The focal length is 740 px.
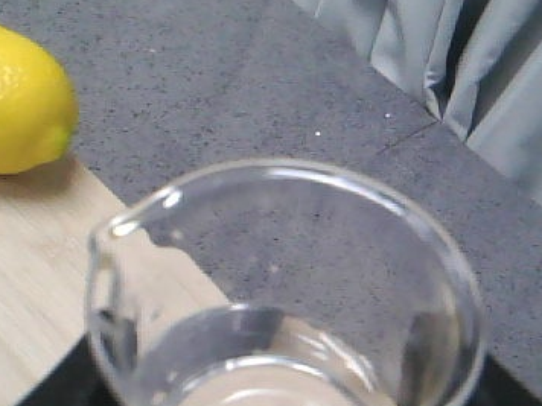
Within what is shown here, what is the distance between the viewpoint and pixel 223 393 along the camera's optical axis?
149 mm

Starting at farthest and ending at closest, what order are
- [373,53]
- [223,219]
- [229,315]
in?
[373,53]
[229,315]
[223,219]

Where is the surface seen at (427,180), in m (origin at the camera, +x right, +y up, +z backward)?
(0.115, 0.017, -0.550)

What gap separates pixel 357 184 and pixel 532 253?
0.456 meters

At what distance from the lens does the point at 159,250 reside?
12.3cm

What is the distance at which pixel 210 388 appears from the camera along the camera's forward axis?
14.9 centimetres

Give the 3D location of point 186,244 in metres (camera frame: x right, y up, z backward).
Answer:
(-0.014, -0.007, -0.127)

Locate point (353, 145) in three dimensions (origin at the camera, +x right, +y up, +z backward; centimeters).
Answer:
(6.1, 4.2, -54.4)

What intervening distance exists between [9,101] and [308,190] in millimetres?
232

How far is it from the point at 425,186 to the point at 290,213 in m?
0.430

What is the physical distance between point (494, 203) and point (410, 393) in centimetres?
47.2

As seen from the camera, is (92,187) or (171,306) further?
(92,187)

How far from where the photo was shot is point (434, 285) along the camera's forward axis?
0.115 m

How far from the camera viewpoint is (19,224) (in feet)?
1.135

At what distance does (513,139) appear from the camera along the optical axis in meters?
0.587

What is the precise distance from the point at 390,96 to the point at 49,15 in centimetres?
27.7

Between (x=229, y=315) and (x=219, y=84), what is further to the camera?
(x=219, y=84)

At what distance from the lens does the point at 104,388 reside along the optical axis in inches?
3.73

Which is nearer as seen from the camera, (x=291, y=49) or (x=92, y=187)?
(x=92, y=187)

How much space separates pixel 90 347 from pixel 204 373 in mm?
54

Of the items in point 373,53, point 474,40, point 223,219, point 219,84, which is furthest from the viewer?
point 373,53

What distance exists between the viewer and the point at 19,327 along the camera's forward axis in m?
0.310

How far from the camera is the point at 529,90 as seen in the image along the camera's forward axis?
22.05 inches
